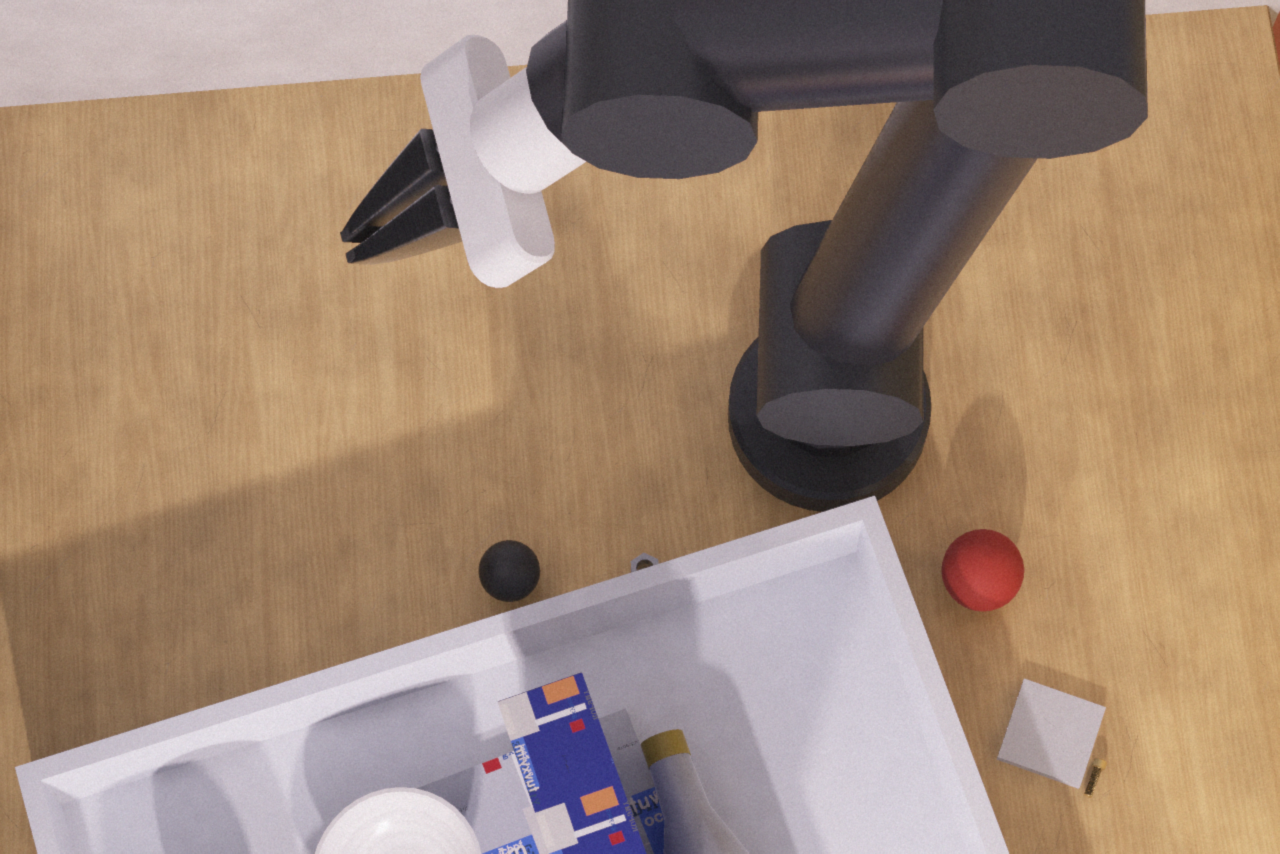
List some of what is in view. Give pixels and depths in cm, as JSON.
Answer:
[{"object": "tile", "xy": [1051, 733], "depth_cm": 202.0}]

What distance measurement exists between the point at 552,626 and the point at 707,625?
11.9 cm

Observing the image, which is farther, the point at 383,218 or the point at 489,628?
the point at 489,628

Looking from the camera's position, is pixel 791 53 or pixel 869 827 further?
pixel 869 827

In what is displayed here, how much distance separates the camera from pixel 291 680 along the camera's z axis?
1.965 meters

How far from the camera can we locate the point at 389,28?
2.131 meters

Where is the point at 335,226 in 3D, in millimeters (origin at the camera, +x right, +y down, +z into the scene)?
(-222, -146, 2159)

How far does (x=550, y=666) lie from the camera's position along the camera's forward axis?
2042mm

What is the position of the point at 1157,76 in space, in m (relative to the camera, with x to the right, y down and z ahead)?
(0.384, -0.260, 2.198)

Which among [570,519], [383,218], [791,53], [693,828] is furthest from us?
[570,519]

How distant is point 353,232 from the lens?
6.018 feet

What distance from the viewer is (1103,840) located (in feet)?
6.569

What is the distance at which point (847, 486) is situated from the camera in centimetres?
205.2

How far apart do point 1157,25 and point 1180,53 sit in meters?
0.028

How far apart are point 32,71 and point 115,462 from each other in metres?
0.295

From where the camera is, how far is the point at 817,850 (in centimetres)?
199.8

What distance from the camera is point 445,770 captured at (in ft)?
6.619

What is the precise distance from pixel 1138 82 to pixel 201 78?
908 millimetres
